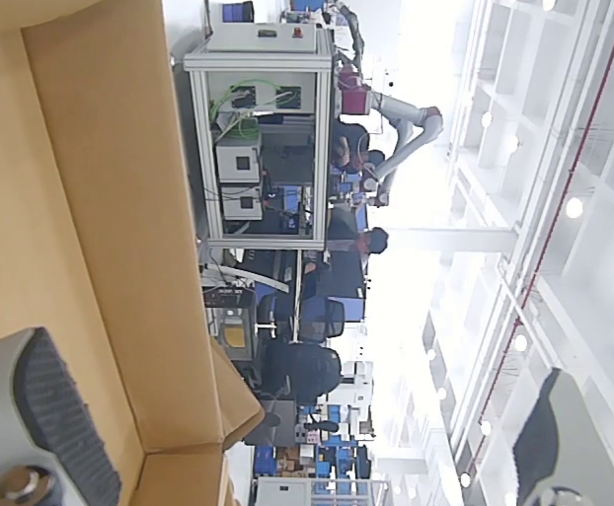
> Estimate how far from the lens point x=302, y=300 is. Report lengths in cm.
355.6 centimetres
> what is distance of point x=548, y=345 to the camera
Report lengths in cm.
370.0 centimetres
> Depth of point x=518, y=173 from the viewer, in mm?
4452 millimetres
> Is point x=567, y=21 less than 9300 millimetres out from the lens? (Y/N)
Y
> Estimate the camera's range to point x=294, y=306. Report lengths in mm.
3354 millimetres
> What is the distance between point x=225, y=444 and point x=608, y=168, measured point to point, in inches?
148.5 inches
